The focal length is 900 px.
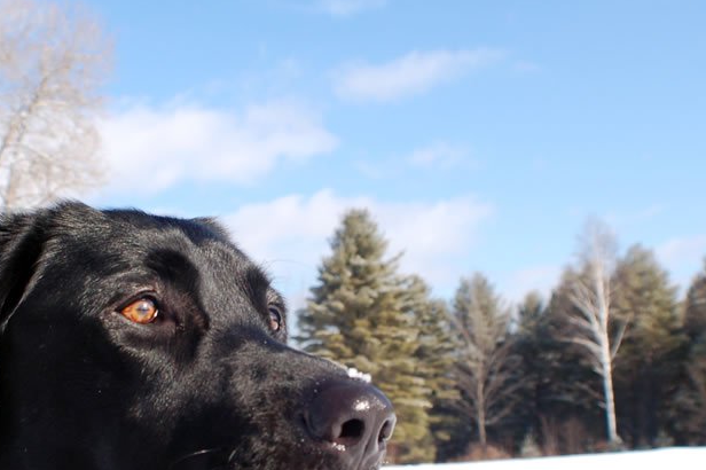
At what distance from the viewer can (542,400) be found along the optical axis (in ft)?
169

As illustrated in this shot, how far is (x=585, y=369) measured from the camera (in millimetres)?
49413

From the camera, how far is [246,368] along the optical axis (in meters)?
2.08

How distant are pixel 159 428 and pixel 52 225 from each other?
78cm

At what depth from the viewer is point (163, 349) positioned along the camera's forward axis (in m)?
2.18

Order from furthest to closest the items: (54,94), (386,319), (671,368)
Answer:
1. (671,368)
2. (386,319)
3. (54,94)

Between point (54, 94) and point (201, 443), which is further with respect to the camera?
point (54, 94)

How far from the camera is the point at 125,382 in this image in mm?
2157

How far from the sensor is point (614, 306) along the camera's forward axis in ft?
158

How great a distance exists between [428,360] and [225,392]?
43.2 meters

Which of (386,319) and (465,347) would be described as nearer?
(386,319)

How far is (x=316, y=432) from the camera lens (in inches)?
72.8

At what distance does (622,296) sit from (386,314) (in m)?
15.9

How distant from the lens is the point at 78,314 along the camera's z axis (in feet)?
7.38

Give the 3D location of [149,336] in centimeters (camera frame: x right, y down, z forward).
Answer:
(-51, 25, 220)

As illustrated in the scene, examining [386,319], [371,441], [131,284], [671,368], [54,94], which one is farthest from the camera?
[671,368]

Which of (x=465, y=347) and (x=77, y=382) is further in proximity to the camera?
(x=465, y=347)

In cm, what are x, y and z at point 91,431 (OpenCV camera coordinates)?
(-64, 48, 216)

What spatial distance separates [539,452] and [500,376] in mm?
4427

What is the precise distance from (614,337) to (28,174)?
3513cm

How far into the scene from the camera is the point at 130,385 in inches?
84.6

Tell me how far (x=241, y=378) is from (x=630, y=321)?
47852mm

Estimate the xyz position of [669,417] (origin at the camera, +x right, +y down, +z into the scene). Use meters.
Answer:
(15.49, 8.99, 45.60)
